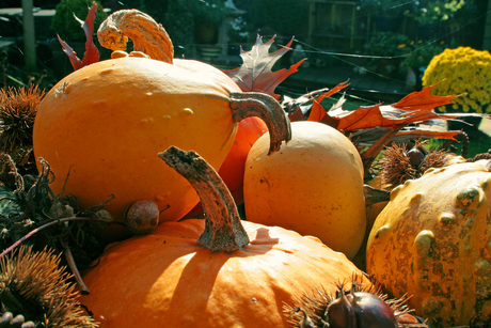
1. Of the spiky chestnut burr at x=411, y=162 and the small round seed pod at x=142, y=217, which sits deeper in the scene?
The spiky chestnut burr
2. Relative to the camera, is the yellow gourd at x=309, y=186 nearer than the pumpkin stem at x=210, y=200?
Nope
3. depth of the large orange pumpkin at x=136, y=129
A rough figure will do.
42cm
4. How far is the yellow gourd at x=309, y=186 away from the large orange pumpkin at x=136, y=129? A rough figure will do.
15cm
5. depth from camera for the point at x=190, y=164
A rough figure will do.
39cm
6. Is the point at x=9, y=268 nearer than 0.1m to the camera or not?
Nope
